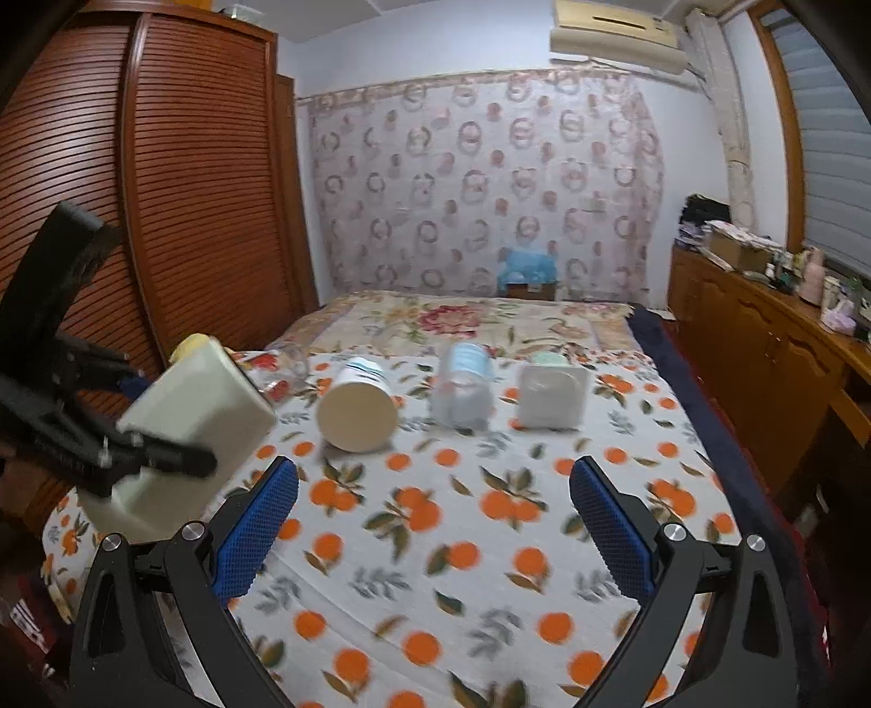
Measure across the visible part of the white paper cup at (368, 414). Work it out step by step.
Actual size ≈ 6.6 cm
Edge pixels: (330, 387), (392, 432)
Size in pixels = √((392 - 330)² + (432 - 387)²) = 77 px
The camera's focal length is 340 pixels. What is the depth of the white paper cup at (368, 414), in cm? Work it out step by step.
Distance = focal length · actual size / size in pixels = 340 · 6.6 / 77 = 29.1 cm
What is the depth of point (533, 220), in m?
1.898
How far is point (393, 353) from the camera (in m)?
1.074
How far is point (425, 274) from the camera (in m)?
2.226
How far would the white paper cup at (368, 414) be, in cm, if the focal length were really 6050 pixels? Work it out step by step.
Distance = focal length · actual size / size in pixels = 6050 · 6.6 / 77 = 518.6 cm
